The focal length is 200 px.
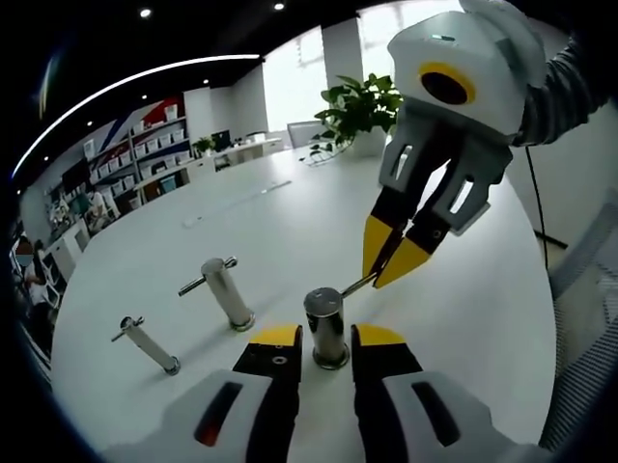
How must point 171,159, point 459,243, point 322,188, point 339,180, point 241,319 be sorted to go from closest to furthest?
point 241,319 → point 459,243 → point 322,188 → point 339,180 → point 171,159

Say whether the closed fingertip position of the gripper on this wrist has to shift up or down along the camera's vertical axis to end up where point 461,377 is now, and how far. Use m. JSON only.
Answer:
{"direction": "down", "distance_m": 0.042}

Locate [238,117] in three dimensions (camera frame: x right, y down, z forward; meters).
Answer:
(-2.249, -3.229, 4.524)

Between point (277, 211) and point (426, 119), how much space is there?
0.305 meters

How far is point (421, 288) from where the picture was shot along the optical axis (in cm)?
17.7

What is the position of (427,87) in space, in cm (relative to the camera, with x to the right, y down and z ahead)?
(4.8, -6.8, 6.5)

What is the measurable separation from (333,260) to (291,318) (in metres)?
0.088

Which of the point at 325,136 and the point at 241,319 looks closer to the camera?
the point at 241,319

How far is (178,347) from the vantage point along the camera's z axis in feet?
0.432

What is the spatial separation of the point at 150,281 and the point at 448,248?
414 mm

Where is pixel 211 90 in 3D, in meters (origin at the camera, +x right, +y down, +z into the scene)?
(-2.937, -3.903, 3.813)

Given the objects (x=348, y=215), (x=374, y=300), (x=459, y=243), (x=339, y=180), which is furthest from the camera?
(x=339, y=180)

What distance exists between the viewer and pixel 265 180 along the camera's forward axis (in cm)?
59.2

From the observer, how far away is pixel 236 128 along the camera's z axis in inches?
185.91

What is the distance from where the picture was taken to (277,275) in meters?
0.216

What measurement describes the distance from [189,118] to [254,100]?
1.723 metres

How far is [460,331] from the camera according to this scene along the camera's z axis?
0.127 meters

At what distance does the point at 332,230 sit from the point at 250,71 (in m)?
5.459

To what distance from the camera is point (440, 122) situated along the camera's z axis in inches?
3.84

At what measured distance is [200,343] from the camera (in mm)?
139

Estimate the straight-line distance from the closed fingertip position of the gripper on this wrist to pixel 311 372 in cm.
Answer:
3.9

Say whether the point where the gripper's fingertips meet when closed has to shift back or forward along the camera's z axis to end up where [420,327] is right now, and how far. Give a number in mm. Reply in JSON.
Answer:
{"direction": "forward", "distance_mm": 25}

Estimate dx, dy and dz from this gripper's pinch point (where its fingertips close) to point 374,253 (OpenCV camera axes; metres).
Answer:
(0.033, -0.047, 0.024)

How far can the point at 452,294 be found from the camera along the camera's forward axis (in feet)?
0.533

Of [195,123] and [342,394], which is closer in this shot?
[342,394]

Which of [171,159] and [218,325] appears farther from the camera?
[171,159]

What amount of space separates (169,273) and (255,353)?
24.6 centimetres
